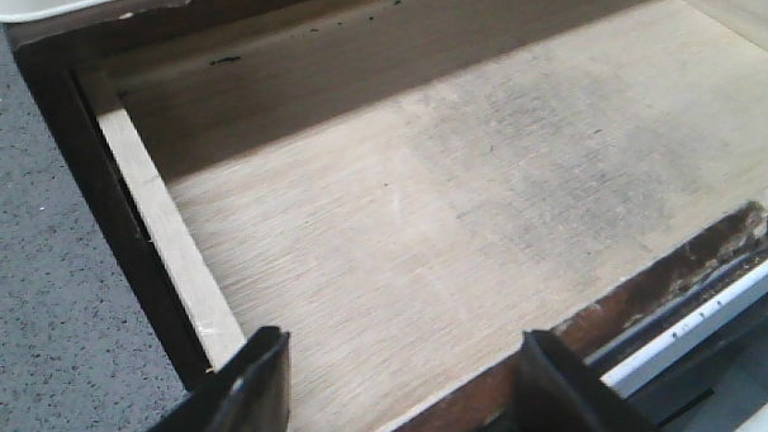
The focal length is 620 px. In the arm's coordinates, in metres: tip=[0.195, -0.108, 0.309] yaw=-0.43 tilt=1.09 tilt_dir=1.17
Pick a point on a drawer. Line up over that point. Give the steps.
Drawer: pixel (407, 169)
Where the gripper would land: (404, 410)
Error right in the image: about 0.000 m
Error up in the image: about 0.135 m
Image right, in the arm's axes = (cos(yaw), sin(yaw)) = (cos(-0.43), sin(-0.43)) = (0.909, -0.417)
Image up, in the arm's axes = (-sin(yaw), cos(yaw)) = (0.417, 0.909)
Move = error right * image right + error up * image up = 0.000 * (0.909, -0.417) + 0.135 * (0.417, 0.909) = (0.056, 0.123) m
Goal = tip + move = (0.195, -0.108) + (0.056, 0.123) = (0.251, 0.015) m
Length of the move = sqrt(0.056^2 + 0.123^2) = 0.135 m
Lined up before the move (within 0.02 m)? 0.135 >= 0.02, so no
